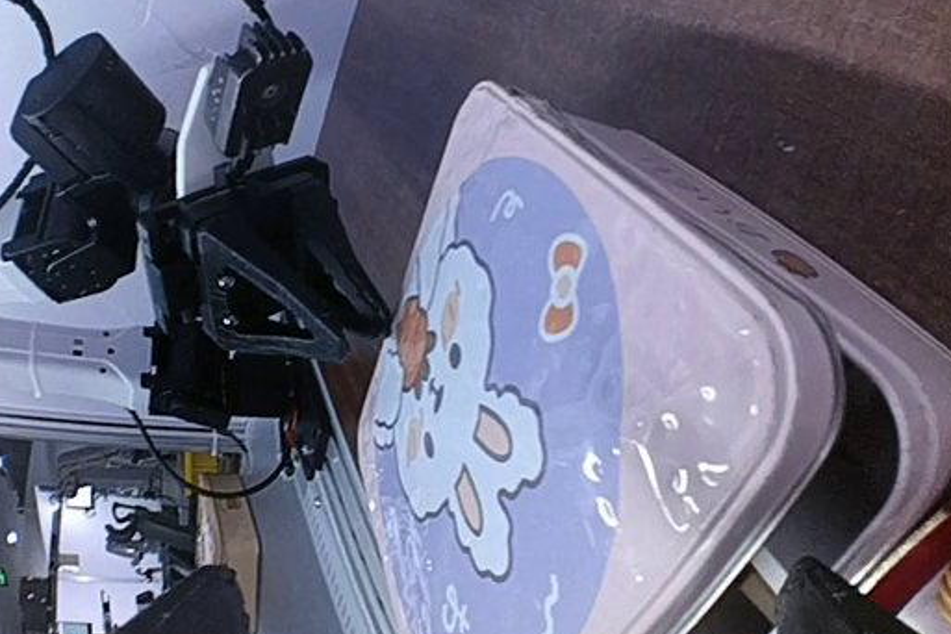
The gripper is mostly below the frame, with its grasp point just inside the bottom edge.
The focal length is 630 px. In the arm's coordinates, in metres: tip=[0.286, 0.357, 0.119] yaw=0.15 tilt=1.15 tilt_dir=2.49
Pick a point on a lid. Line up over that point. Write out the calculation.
Lid: pixel (603, 405)
Spot straight below the gripper: (640, 583)
Gap right in the picture ≈ -0.009 m
Gap up in the picture ≈ 0.036 m
Picture right, in the arm's axes = (cos(yaw), sin(yaw)) = (cos(0.15), sin(0.15)) = (0.989, 0.149)
Picture up, in the arm's axes = (-sin(yaw), cos(yaw)) = (-0.149, 0.989)
Move = gap right × picture right + gap up × picture up = -0.009 × (0.989, 0.149) + 0.036 × (-0.149, 0.989) = (-0.014, 0.034) m
New position = tip + move = (0.286, 0.357) + (-0.014, 0.034) = (0.272, 0.391) m
Length of the move = √((-0.014)² + 0.034²) = 0.037 m
Lined up to begin with (within 0.02 m)? 0.037 ≥ 0.02, so no
